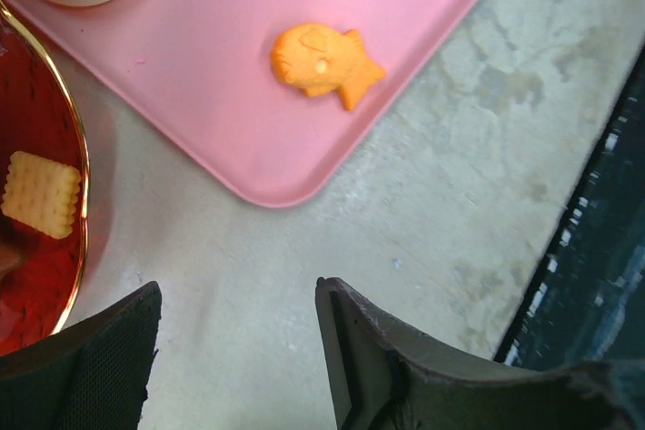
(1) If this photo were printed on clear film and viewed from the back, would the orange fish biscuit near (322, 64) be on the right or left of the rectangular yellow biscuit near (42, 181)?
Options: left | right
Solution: left
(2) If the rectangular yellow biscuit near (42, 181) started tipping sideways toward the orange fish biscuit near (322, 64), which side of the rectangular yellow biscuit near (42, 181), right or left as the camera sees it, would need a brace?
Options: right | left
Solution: right
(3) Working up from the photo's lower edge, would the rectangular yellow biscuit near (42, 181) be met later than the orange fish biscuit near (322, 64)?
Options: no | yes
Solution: no
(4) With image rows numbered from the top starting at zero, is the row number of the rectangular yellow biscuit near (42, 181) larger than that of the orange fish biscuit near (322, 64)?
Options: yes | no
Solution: yes
